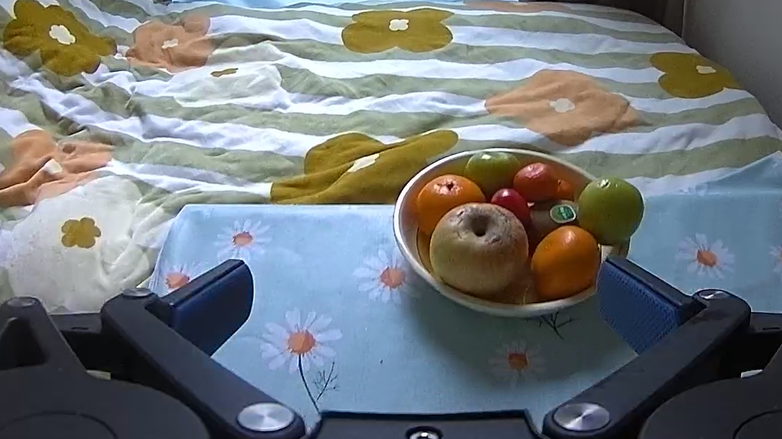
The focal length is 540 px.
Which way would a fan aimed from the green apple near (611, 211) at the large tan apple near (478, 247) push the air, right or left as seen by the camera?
left
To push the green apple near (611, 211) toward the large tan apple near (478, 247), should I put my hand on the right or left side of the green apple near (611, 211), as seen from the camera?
right
